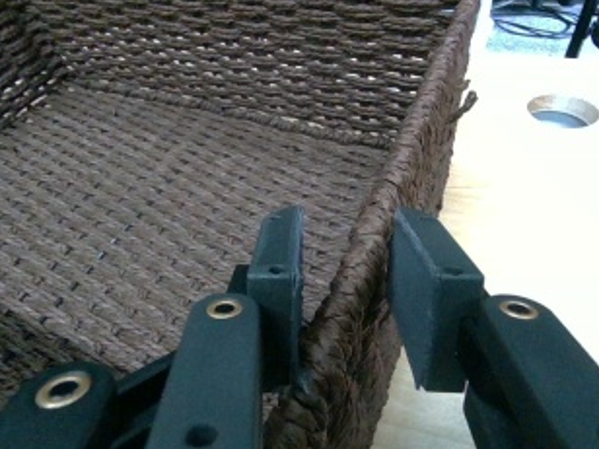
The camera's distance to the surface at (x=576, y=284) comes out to 21.7 centimetres.
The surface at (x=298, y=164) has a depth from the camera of 30.0 centimetres.
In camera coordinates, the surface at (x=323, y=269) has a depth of 23.7 centimetres.
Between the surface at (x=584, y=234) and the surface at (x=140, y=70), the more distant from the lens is the surface at (x=140, y=70).
